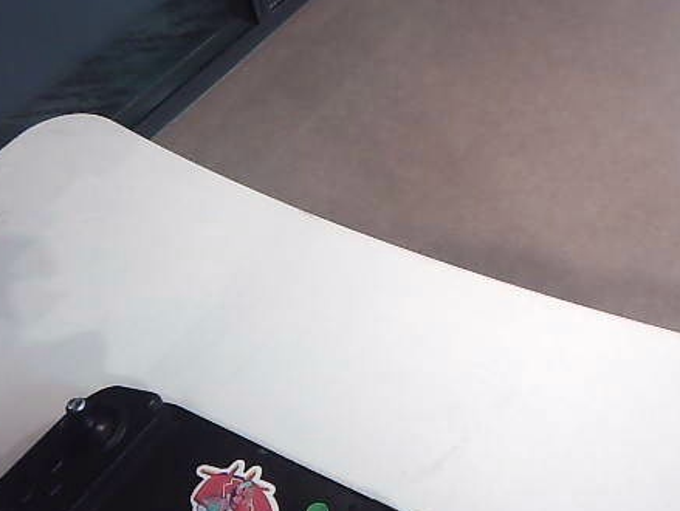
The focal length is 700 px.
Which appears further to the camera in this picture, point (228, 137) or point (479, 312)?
point (228, 137)

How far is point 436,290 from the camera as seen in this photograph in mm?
431

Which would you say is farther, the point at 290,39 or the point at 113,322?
the point at 290,39

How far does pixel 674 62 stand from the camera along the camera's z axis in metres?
1.74

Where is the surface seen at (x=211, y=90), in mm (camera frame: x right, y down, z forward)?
(-336, -434, 1925)

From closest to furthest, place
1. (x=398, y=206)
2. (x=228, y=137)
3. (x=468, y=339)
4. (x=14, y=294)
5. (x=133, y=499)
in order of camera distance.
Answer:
(x=133, y=499)
(x=468, y=339)
(x=14, y=294)
(x=398, y=206)
(x=228, y=137)

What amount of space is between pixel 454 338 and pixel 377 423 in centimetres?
6.9

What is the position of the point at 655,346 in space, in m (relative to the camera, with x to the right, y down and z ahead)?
(0.178, 0.051, 0.382)

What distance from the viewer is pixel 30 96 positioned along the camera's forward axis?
155.5cm

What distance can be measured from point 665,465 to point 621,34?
69.05 inches

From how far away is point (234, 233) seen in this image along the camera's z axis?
0.49 meters

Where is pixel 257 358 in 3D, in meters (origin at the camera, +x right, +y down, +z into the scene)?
(-0.048, 0.061, 0.417)

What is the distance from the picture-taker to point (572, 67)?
177.9 cm

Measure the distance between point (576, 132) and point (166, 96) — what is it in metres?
1.01

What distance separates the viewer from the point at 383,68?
6.200ft

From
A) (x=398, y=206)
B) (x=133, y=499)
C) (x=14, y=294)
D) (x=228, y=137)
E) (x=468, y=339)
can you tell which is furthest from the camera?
(x=228, y=137)

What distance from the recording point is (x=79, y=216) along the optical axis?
52.1 cm

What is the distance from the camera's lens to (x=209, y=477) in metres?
0.34

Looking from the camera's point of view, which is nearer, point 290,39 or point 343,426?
point 343,426

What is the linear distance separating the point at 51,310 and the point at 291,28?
1749 millimetres

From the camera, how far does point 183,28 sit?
1.83m

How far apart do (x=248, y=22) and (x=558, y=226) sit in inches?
42.25

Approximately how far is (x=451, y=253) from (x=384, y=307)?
3.371 feet
